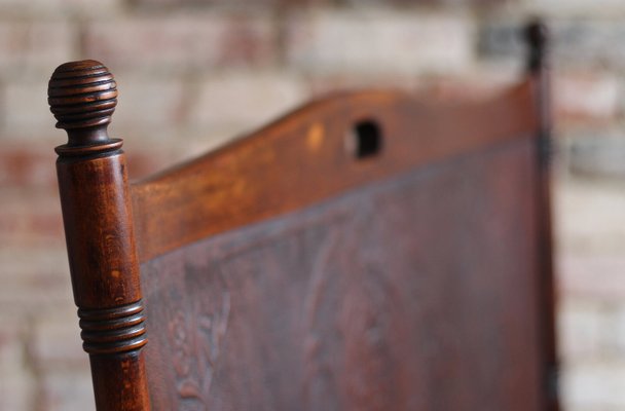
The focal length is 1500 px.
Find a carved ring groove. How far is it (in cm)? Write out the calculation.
Position in the image: (113, 329)
Edges: (80, 333), (144, 325)
Size in pixels = √((144 - 80)² + (333 - 325)²) = 64 px
Physical size ≈ 3.6 cm
Depth = focal length · physical size / size in pixels = 1500 · 3.6 / 64 = 84.4 cm
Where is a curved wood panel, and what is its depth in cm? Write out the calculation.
Position in the image: (317, 159)
Edges: (135, 215), (529, 95)
Size in pixels = √((529 - 135)² + (215 - 95)²) = 412 px
Physical size ≈ 29.9 cm
Depth = focal length · physical size / size in pixels = 1500 · 29.9 / 412 = 108.9 cm
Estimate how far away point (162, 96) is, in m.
1.75
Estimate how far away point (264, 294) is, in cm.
103.8
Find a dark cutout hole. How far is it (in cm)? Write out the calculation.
Position in the image: (367, 139)
Edges: (366, 157), (367, 120)
Size in pixels = √((367 - 366)² + (157 - 120)²) = 37 px
Physical size ≈ 3.0 cm
Depth = focal length · physical size / size in pixels = 1500 · 3.0 / 37 = 121.6 cm
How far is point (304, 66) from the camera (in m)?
1.77
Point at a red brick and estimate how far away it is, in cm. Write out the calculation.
Position in the image: (182, 42)
Edges: (83, 42), (272, 40)
Size in pixels = √((272 - 83)² + (42 - 40)²) = 189 px
Physical size ≈ 22.0 cm
Depth = focal length · physical size / size in pixels = 1500 · 22.0 / 189 = 174.6 cm
